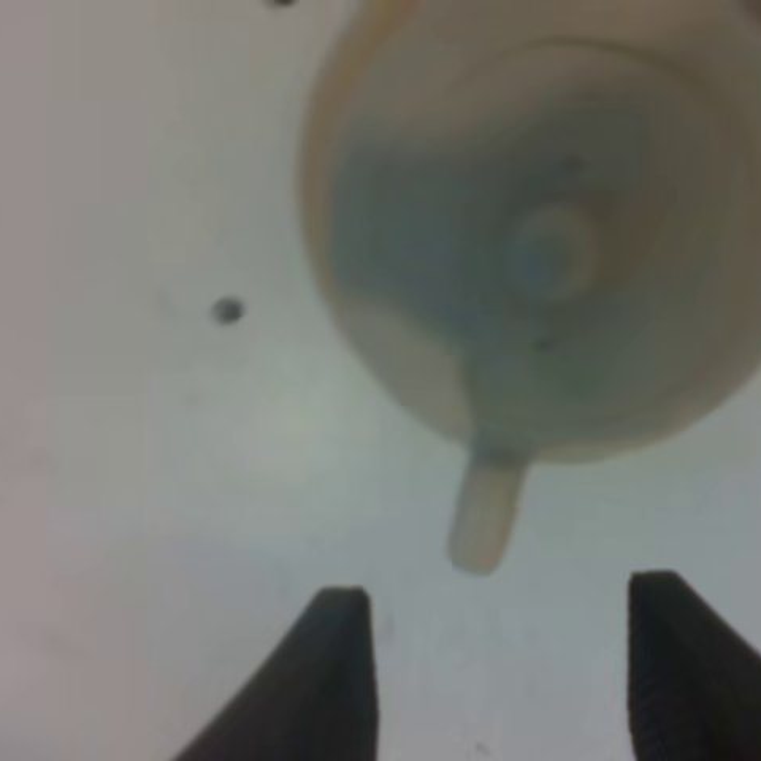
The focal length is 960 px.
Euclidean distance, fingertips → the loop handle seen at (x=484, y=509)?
roughly 115 mm
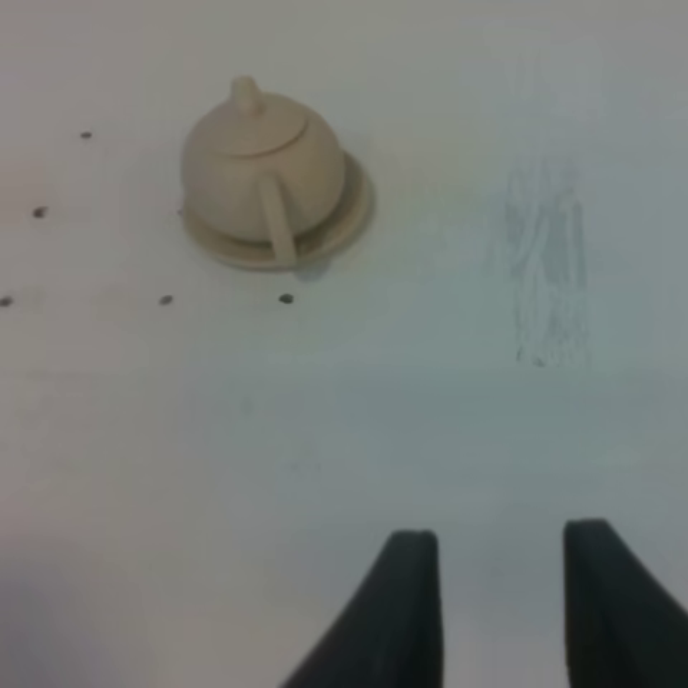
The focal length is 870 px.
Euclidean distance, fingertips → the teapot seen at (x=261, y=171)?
roughly 362 mm
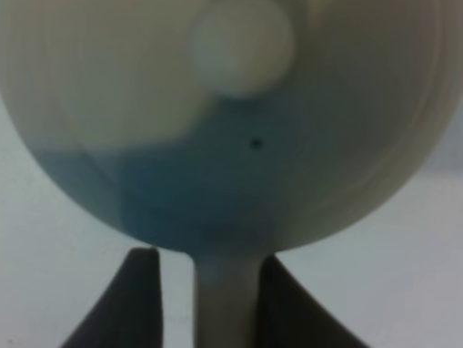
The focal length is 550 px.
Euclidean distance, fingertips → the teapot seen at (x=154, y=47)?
roughly 60 mm
